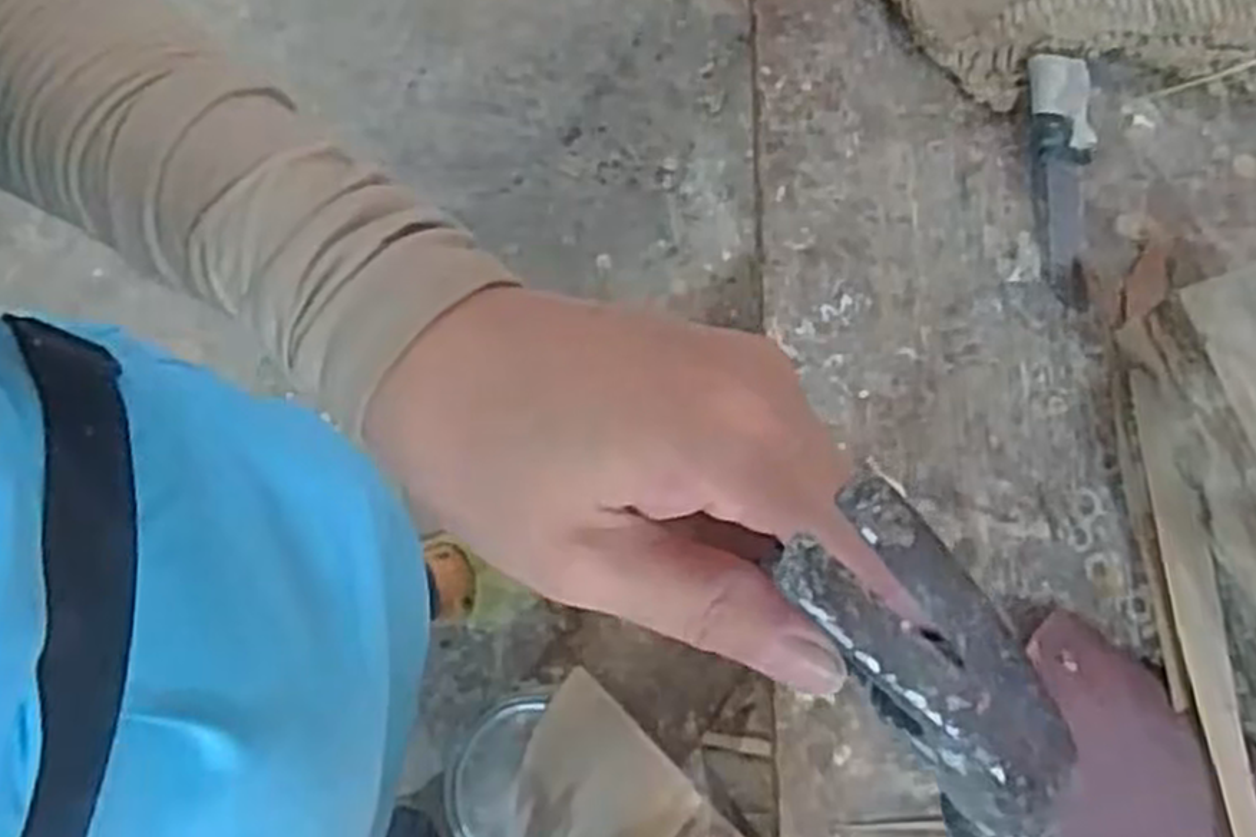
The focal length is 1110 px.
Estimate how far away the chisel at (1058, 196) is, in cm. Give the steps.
Opposite edges: (1061, 54), (1069, 307)
Actual size ≈ 11.2 cm
Apparent size = √((1069 − 1061)² + (307 − 54)²) = 253 px
Depth = focal length × actual size ÷ apparent size = 1110 × 11.2 ÷ 253 = 49.1 cm
